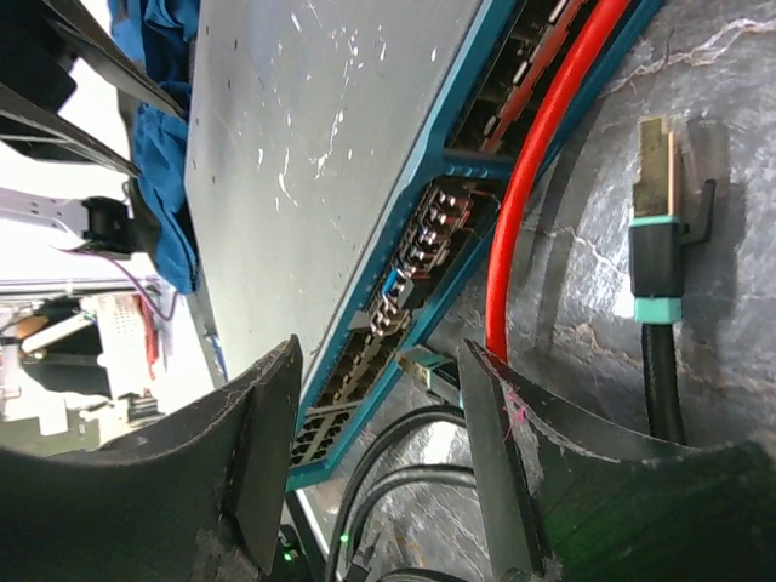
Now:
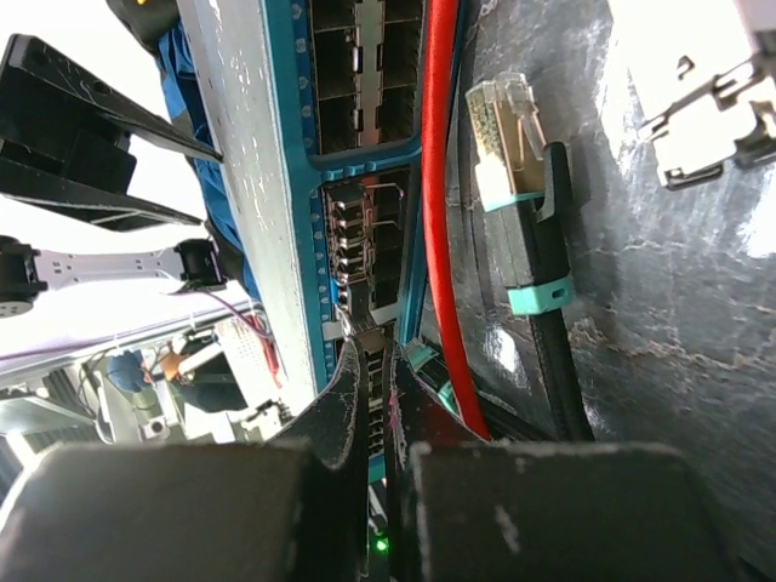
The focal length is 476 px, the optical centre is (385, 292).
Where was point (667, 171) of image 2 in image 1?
out of view
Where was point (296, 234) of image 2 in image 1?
[389, 217]
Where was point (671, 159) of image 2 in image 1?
out of view
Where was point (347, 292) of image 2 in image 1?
[405, 286]
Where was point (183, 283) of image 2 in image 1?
[83, 241]
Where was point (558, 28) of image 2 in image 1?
[727, 105]
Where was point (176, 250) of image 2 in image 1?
[84, 204]
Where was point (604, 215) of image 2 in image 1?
[726, 266]
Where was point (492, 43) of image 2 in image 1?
[641, 99]
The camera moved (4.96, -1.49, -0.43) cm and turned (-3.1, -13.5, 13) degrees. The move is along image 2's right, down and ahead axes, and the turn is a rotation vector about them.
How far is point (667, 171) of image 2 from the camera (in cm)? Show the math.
Match in image 1: out of view, so can't triangulate
Estimated depth ~ 5.6 cm
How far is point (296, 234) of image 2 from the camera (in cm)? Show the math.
Match in image 1: (389, 217)
Lens distortion: small
With the camera's turn undone = (389, 217) rotated by (3.1, 13.5, -13) degrees = (482, 176)
Shift in x = 482 - 296 = 186 px
Pixels from centre = 482 - 385 = 97 px
Depth = (focal length * move right - pixels from centre * move ahead) / shift = (476 * 4.96 - 97 * (-0.43)) / 186 = (2360.96 - (-41.71)) / 186 = 2402.67 / 186 = 12.9 cm
